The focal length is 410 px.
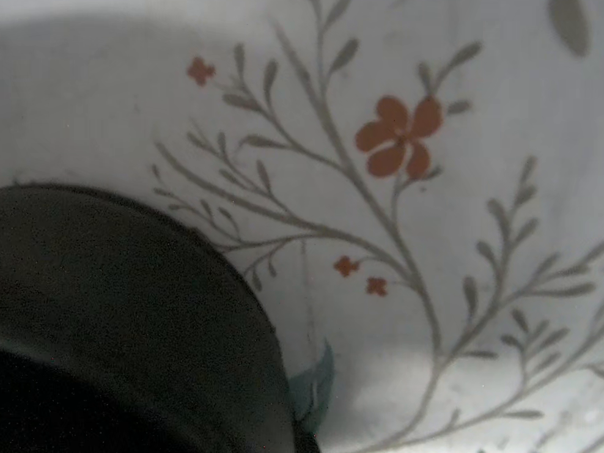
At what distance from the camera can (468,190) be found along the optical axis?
69mm

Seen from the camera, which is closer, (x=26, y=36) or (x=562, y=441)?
(x=26, y=36)

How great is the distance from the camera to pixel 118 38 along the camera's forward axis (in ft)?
0.208

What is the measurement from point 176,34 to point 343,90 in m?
0.027

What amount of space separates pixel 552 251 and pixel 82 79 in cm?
8.3

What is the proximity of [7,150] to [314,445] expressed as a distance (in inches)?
3.24

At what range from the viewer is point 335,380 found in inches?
3.42

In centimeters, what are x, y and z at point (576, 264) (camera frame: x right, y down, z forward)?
(4.5, 0.6, 7.2)

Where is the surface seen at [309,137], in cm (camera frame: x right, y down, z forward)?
(0.1, -1.4, 6.7)

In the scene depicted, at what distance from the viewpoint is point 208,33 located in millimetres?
62

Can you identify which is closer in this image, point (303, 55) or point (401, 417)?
point (303, 55)

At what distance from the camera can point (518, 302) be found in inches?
3.00

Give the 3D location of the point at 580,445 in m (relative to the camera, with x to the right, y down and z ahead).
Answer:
(0.055, 0.041, 0.088)

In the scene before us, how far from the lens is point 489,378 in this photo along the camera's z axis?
8.3 centimetres

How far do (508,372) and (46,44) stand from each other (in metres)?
0.099

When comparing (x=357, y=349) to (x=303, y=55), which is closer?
(x=303, y=55)

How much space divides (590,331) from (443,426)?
0.033m

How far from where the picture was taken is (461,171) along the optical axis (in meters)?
0.068

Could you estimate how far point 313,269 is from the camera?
7.7 cm

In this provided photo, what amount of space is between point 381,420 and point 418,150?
5.5 cm

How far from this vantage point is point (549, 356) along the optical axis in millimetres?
80
